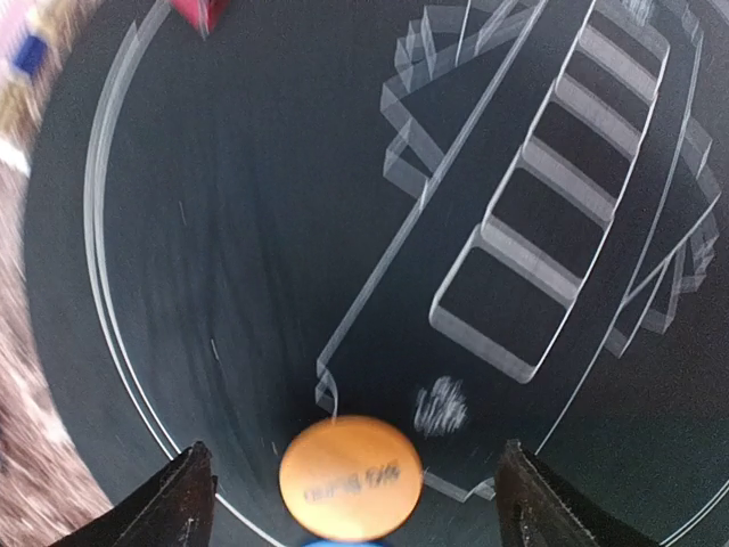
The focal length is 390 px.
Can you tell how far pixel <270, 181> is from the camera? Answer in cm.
About 12.8cm

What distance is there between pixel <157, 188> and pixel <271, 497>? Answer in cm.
About 12.0cm

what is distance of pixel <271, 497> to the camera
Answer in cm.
About 12.4cm

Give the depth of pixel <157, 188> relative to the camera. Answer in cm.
About 12.9cm

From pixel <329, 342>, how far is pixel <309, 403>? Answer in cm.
About 2.2cm

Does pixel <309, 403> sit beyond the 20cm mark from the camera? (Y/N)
N

